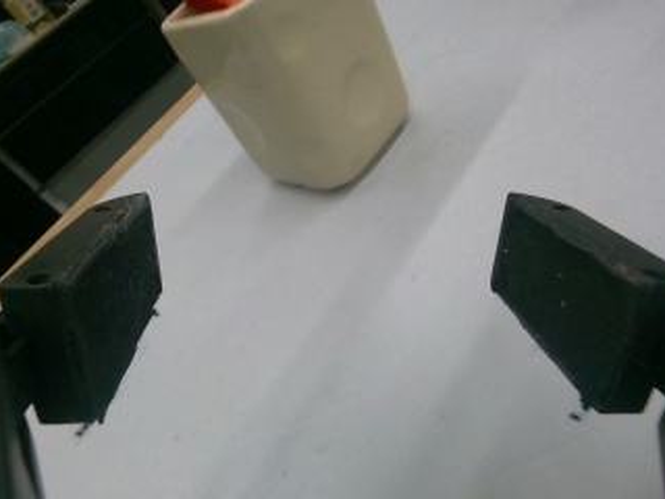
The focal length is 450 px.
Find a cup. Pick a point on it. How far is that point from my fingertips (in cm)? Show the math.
Where the fingertips would meet: pixel (324, 230), depth ≈ 10.8 cm
Cup: pixel (300, 88), depth ≈ 20.1 cm
Ahead = object depth − fingertip depth = 20.1 − 10.8 = 9.3 cm
Right of the fingertips ≈ -0.6 cm
Down from the fingertips ≈ -6.8 cm
Total distance = √(ahead² + right² + down²) = √(9.3² + (-0.6)² + (-6.8)²) = 11.5 cm
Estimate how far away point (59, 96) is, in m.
1.486
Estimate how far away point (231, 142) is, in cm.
35.4
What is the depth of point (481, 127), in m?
0.230
